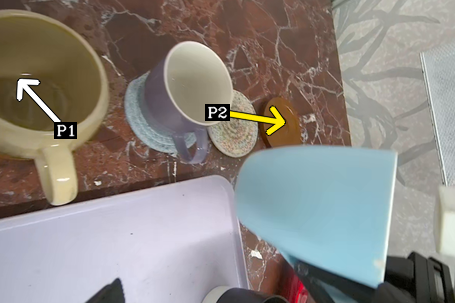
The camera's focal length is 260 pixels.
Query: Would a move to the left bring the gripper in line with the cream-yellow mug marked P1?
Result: Yes
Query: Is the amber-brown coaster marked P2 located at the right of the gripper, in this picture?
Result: Yes
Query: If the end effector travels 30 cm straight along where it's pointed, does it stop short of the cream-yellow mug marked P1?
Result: No
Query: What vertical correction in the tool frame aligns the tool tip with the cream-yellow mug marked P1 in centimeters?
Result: 3.3 up
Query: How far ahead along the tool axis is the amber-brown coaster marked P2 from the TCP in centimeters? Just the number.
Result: 41.4
